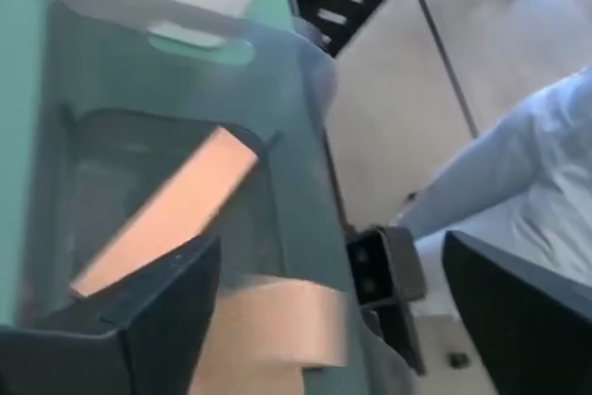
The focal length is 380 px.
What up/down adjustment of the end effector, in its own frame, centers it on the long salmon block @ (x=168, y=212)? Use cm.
Move 2.6 cm down.
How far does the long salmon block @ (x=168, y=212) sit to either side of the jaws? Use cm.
Roughly 7.9 cm left.
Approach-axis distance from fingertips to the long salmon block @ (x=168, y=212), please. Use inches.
Looks like 3.5 in.
